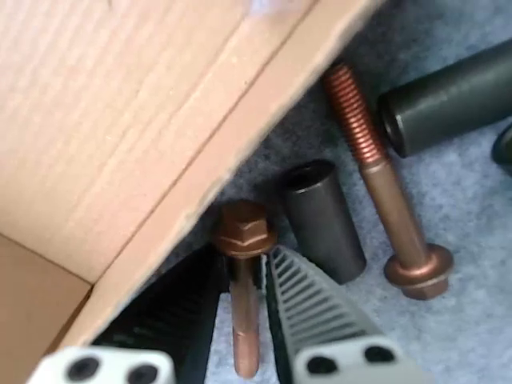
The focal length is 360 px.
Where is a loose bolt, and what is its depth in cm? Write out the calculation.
Location: (384, 183)
Edge pixels: (336, 113), (435, 296)
Span in pixels = sqrt((435 - 336)**2 + (296 - 113)**2) = 208 px
True span ~ 6.3 cm
Depth = focal length * true span / span in pixels = 360 * 6.3 / 208 = 10.9 cm
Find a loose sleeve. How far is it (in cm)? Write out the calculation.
Location: (320, 220)
Edge pixels: (293, 233), (350, 214)
Span in pixels = sqrt((350 - 293)**2 + (233 - 214)**2) = 60 px
True span ~ 1.7 cm
Depth = focal length * true span / span in pixels = 360 * 1.7 / 60 = 10.2 cm
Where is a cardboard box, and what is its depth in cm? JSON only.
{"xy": [241, 152], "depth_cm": 5.4}
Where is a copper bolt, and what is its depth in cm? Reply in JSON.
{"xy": [244, 233], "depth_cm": 10.4}
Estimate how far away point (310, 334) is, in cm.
8.3
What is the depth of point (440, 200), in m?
0.114
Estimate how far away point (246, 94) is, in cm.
9.7
